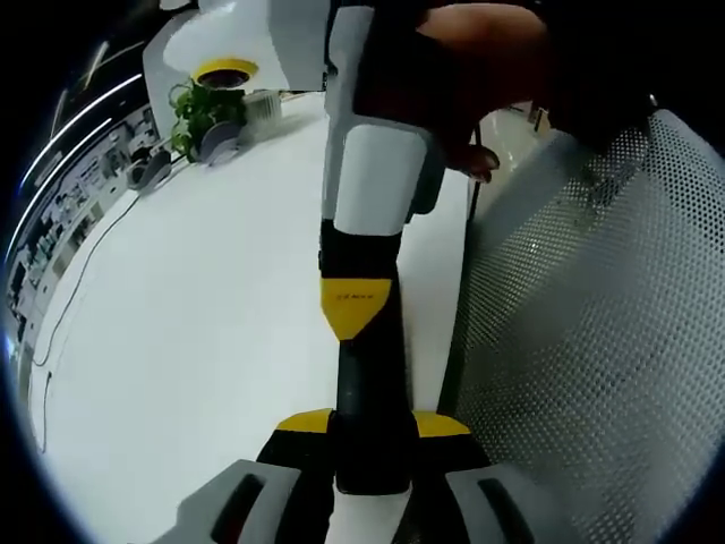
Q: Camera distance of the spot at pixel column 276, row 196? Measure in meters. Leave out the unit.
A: 0.257
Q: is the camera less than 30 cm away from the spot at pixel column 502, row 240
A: Yes.
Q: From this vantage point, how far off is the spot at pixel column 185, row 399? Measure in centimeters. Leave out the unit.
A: 12.1
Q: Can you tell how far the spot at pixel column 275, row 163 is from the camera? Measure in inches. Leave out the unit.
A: 12.7
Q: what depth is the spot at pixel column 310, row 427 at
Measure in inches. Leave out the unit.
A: 3.3
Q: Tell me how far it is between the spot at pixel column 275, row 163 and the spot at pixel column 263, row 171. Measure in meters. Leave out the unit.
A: 0.027
